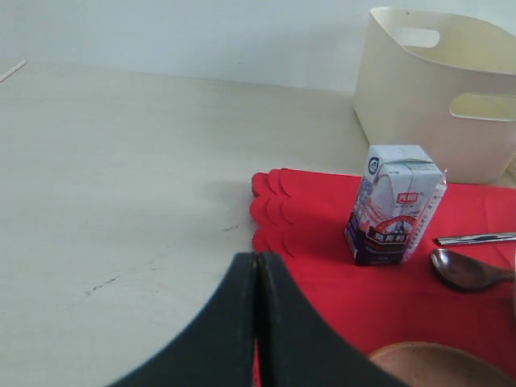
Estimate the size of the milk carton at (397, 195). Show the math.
Real size ≈ 10.6 cm
Opposite edges: (378, 263), (413, 145)
Size in pixels = √((413 - 378)² + (263 - 145)²) = 123 px
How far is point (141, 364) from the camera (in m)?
0.274
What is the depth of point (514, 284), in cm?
34.4
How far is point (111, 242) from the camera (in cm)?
36.1
